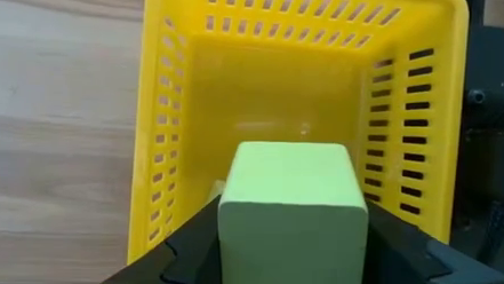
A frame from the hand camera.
How far is it from the fingertips to the yellow-green block? Reply in plain English.
About 3.5cm.
